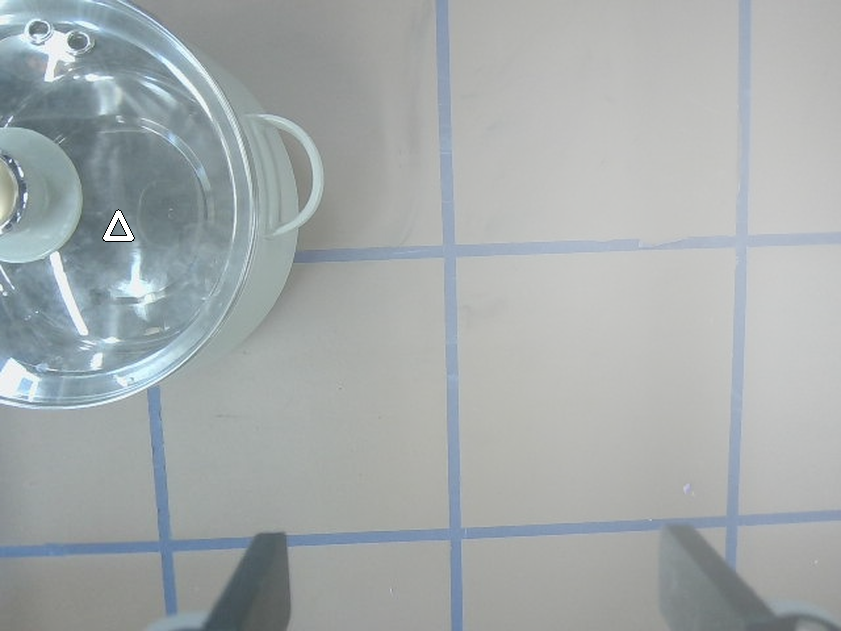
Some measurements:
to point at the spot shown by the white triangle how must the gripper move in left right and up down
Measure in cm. Left: 20.1 centimeters / up: 9.4 centimeters.
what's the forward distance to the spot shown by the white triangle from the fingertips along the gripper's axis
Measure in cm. Around 22.6 centimeters.
